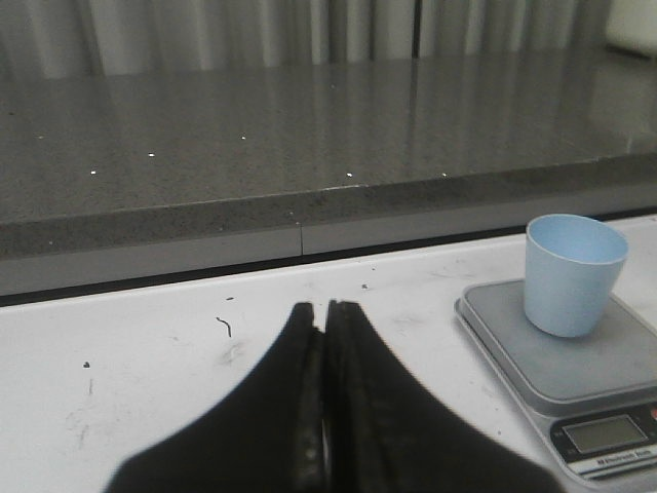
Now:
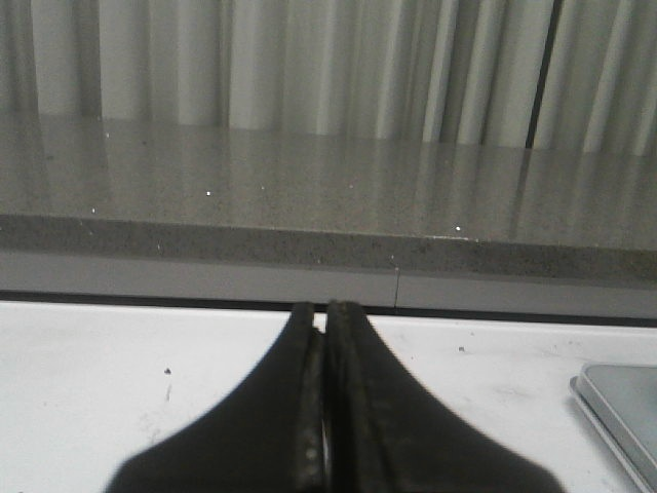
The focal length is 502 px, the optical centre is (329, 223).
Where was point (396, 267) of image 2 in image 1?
[297, 221]
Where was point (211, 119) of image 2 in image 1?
[83, 68]
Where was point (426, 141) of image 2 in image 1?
[316, 63]
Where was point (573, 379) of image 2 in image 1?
[456, 302]
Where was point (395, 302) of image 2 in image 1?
[302, 251]
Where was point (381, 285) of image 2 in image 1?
[285, 239]
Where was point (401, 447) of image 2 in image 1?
on the gripper
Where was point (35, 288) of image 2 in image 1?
out of view
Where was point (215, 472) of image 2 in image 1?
on the gripper
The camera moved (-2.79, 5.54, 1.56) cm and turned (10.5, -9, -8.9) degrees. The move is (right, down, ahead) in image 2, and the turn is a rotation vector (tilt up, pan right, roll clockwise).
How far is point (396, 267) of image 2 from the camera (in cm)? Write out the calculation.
Same point in image 1: (297, 221)
Lens distortion: small
Without the rotation = (297, 221) rotated by (-10.5, 9, 8.9) degrees = (369, 315)
Disparity in y = 315 − 267 = 48 px
Pixels from centre = 315 − 223 = 92 px
Depth = (focal length × move down − pixels from centre × move ahead) ÷ disparity = (502 × 5.54 − 92 × 1.56) ÷ 48 = (2781.08 − 143.52) ÷ 48 = 2637.56 ÷ 48 = 54.9 cm
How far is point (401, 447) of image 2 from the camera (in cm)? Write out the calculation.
Same point in image 1: it moves with the camera, so can't triangulate
Estimated depth ≈ 6.2 cm
